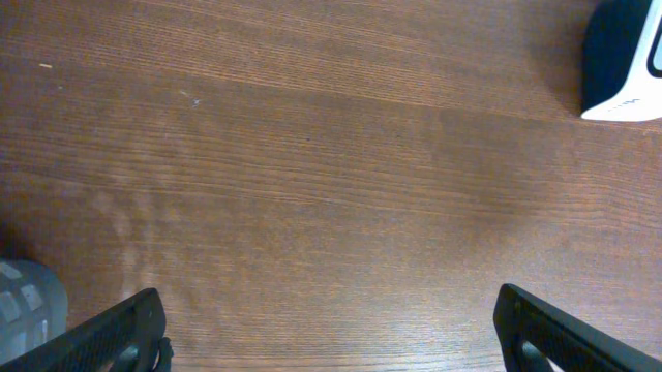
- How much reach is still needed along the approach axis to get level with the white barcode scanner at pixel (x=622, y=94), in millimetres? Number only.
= 233
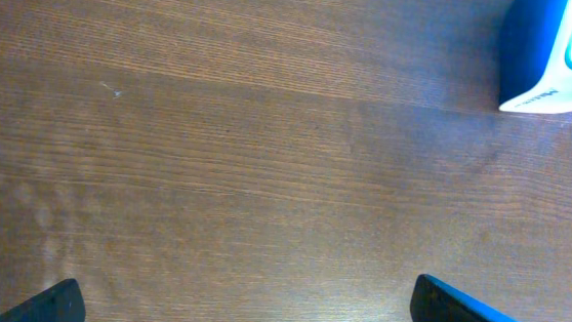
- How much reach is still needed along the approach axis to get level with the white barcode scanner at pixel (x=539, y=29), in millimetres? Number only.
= 260
